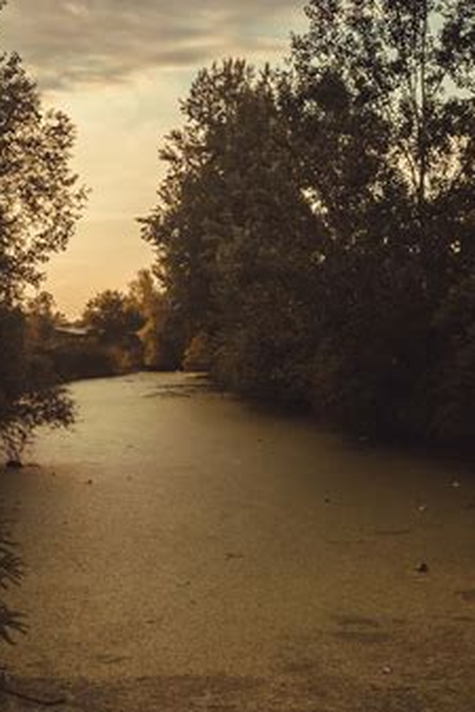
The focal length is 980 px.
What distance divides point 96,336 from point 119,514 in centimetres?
2671

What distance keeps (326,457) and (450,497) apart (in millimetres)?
3877

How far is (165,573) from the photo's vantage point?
8785 millimetres

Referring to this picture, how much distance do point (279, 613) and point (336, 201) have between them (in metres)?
12.5

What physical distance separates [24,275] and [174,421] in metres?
6.54

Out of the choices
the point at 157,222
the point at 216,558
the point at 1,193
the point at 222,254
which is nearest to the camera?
the point at 216,558

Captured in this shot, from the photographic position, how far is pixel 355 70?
749 inches

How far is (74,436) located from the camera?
62.7 feet

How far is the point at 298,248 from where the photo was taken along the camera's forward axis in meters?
18.9

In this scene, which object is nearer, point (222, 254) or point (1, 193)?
point (1, 193)

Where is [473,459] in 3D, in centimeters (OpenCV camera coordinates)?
(370, 163, 1581)

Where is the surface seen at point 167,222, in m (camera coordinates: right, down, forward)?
(-2.43, -4.60, 34.01)

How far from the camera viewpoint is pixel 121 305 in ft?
129

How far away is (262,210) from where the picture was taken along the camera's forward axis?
20028mm

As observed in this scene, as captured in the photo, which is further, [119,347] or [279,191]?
[119,347]

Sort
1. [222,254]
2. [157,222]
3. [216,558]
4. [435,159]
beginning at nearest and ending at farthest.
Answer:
[216,558], [435,159], [222,254], [157,222]

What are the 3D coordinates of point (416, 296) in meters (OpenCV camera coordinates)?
(3.16, -1.04, 17.81)

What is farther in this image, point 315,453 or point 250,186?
point 250,186

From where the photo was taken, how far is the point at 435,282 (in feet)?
58.2

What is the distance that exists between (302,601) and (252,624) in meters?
0.75

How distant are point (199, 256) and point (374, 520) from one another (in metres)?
22.1

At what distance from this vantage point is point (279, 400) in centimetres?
2434

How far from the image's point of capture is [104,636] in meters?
6.98
